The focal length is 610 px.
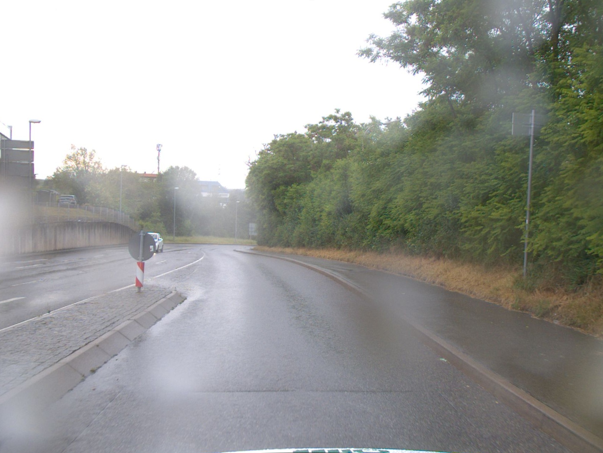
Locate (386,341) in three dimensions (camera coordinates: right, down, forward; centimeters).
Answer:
(118, 152, 845)

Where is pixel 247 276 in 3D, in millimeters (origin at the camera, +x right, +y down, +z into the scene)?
(-1825, 1575, 20413)

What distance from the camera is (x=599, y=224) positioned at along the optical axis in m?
8.31

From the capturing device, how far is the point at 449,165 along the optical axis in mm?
17654

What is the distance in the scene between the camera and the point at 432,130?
82.0ft

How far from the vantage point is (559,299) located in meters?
10.3

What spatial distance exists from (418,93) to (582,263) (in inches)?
542

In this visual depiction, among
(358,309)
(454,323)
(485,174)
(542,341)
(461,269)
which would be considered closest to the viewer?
(542,341)

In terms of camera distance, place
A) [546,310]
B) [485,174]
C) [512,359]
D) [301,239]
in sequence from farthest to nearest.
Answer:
[301,239], [485,174], [546,310], [512,359]

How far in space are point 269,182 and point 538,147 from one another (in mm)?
47006

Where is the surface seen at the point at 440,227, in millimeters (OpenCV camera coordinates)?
(4302, 23, 18867)

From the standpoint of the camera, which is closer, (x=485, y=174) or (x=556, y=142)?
(x=556, y=142)

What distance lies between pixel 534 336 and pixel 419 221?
12739 millimetres

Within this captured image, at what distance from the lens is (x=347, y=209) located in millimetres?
35781

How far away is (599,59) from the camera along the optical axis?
30.9ft

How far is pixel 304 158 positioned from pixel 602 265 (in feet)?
156

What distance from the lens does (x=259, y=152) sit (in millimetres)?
71486

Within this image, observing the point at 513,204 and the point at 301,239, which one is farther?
the point at 301,239

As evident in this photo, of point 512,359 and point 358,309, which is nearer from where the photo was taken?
point 512,359

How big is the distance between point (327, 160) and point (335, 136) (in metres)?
1.98

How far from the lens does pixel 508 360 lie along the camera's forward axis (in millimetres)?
6585

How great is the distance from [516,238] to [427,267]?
532 centimetres

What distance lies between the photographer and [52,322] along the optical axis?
8.89 metres
